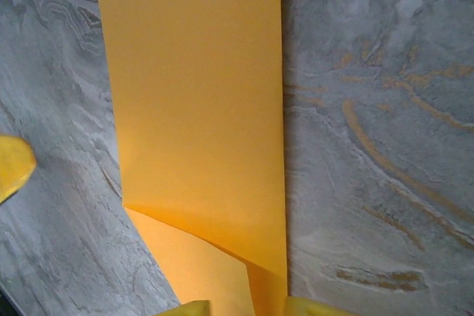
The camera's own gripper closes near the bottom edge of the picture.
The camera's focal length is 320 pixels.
[request] whats the distance gripper tips -> the paper near (x=199, y=121)
[centimetres]
[reply] Approximately 6.9 centimeters.
